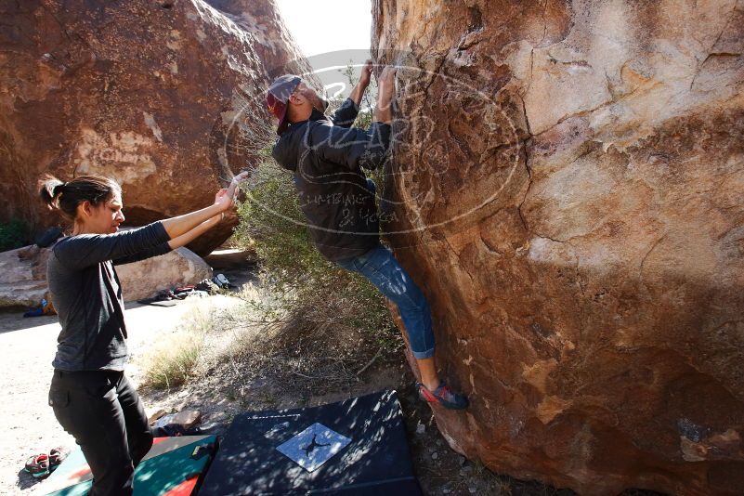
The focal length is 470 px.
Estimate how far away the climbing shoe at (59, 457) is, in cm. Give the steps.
Edges: (67, 449), (50, 472)
Real size parallel to the image plane ≈ 19.3 cm
Apparent size = √((67 - 50)² + (472 - 449)²) = 29 px
Depth = focal length · real size / apparent size = 470 · 19.3 / 29 = 312.8 cm
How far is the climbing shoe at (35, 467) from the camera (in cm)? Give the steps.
Edges: (24, 467), (49, 466)
Real size parallel to the image plane ≈ 16.7 cm
Apparent size = √((49 - 24)² + (467 - 466)²) = 25 px
Depth = focal length · real size / apparent size = 470 · 16.7 / 25 = 314.0 cm
